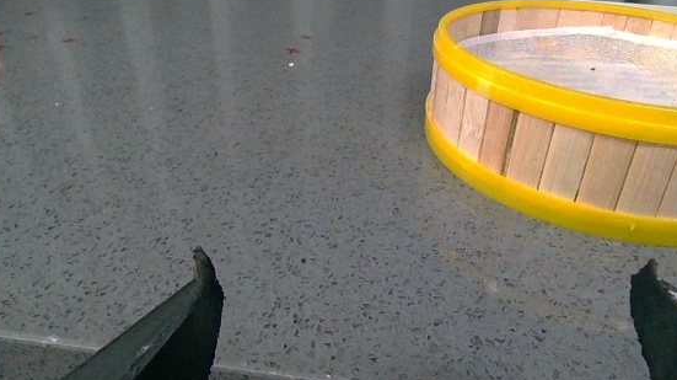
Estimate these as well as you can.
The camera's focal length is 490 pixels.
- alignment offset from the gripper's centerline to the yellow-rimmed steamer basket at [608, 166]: right: 0.094 m; down: 0.032 m
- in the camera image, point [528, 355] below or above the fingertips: below
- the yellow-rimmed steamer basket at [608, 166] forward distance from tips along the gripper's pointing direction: 0.115 m
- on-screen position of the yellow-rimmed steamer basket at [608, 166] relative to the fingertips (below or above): above
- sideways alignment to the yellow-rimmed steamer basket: right: 0.094 m
